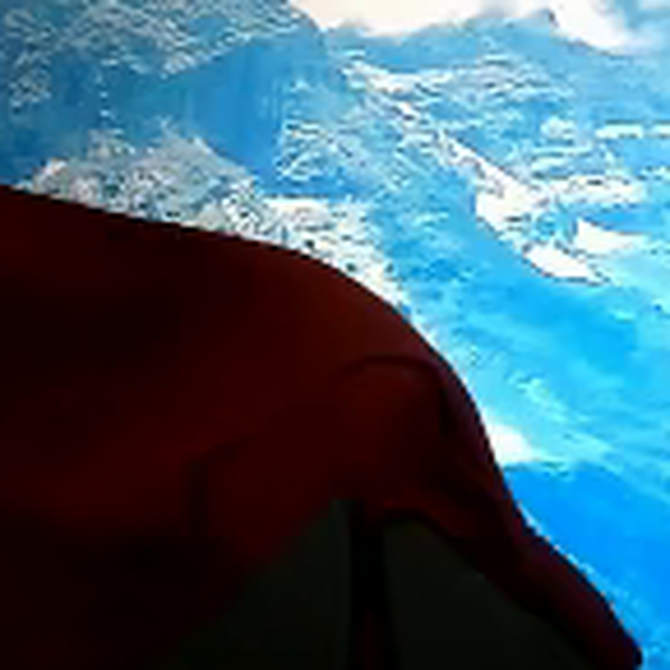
- Now determine: point (529, 482) or point (57, 182), which is farther from the camera?
- Point (57, 182) is more distant.
- Now determine: point (381, 538) or point (630, 2), which is farther from the camera?
- Point (630, 2) is more distant.
- Now determine: point (556, 515) or point (473, 53), which is farther from the camera?
- Point (473, 53) is more distant.
